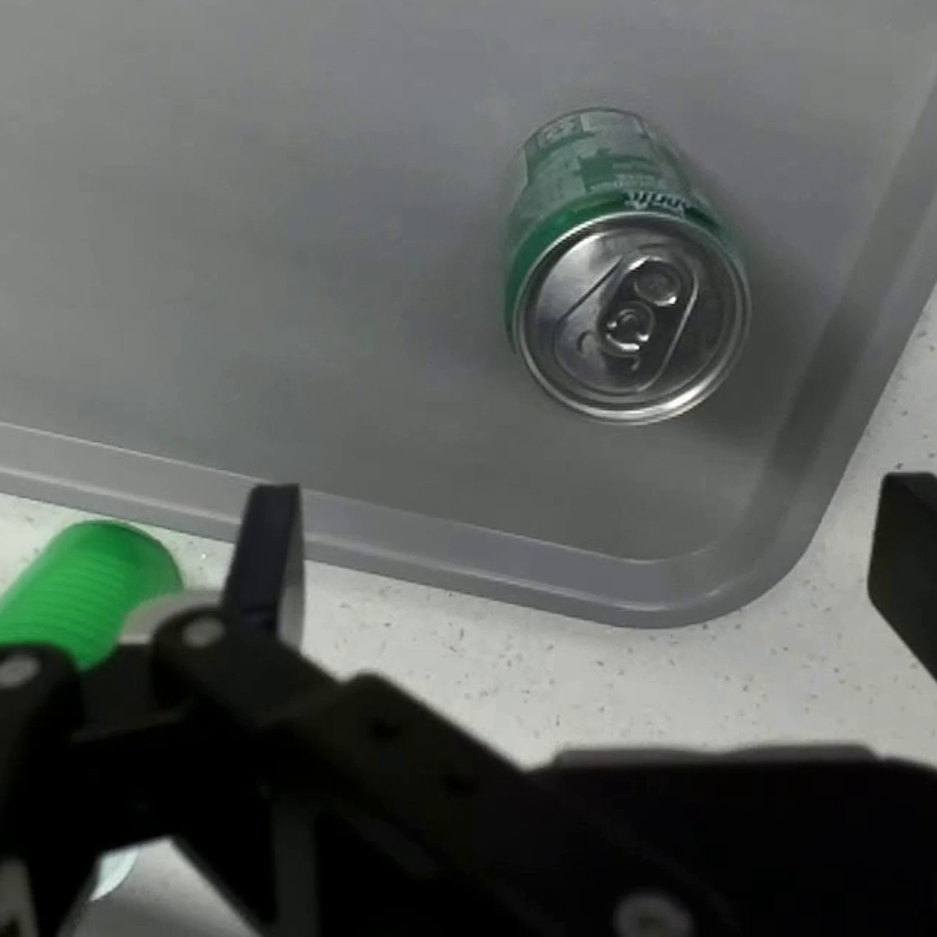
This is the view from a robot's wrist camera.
Operator: What's the depth of the can at (x=629, y=284) in this frame?
Robot: 23.8 cm.
Operator: Is the breadth of the can at (x=629, y=284) smaller than 2.5 cm?
Robot: No.
